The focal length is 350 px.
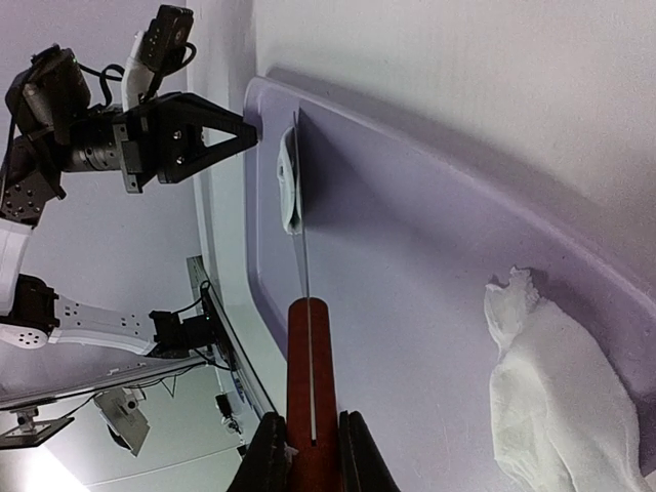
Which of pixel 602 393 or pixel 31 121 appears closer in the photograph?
pixel 602 393

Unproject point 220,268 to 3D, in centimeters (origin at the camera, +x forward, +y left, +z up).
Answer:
(57.6, 16.7, -3.5)

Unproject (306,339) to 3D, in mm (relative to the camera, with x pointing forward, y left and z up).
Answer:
(108, 4, -29)

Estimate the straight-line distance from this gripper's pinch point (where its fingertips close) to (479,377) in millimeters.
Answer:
65

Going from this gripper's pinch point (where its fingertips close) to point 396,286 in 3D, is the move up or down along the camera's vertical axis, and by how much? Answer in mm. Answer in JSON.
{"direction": "up", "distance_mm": 33}

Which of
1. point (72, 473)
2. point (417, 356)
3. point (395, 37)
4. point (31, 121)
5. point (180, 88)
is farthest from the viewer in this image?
point (72, 473)

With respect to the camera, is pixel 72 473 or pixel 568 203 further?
pixel 72 473

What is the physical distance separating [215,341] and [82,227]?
1.205 feet

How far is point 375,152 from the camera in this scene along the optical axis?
0.498 ft

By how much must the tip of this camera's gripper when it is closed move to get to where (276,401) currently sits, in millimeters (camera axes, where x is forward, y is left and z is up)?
(345, 62, -155)

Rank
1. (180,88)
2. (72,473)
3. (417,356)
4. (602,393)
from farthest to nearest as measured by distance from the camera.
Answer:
(72,473) → (180,88) → (417,356) → (602,393)

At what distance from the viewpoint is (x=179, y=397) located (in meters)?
1.376

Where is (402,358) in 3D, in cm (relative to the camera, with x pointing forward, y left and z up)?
(16.4, -4.0, -5.4)

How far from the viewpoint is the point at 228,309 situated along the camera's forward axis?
0.597 m

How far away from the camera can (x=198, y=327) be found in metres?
0.638

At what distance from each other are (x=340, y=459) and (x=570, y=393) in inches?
2.58

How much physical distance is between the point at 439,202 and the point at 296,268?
15.2 centimetres

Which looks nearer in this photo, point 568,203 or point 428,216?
point 568,203

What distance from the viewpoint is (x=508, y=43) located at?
8.3 centimetres

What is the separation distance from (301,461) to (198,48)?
0.549 m

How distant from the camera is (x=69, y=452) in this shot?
1.202 m

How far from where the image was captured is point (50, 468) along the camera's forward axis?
1.182m

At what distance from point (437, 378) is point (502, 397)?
0.045m

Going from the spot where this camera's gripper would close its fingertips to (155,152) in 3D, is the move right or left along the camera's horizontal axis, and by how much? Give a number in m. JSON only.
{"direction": "left", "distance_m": 0.133}

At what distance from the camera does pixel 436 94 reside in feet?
0.376

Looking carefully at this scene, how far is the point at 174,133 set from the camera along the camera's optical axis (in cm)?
24.8

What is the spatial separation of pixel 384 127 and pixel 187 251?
710mm
